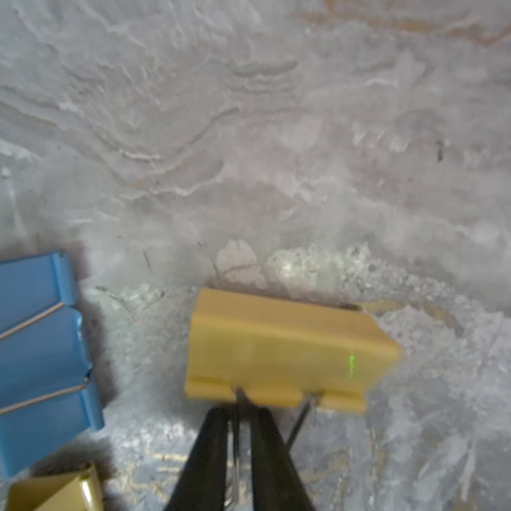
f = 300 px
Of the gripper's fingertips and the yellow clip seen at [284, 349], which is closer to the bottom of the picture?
The gripper's fingertips.
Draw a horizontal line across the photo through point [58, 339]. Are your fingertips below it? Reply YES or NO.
YES.
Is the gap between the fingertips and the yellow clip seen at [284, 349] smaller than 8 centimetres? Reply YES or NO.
YES.
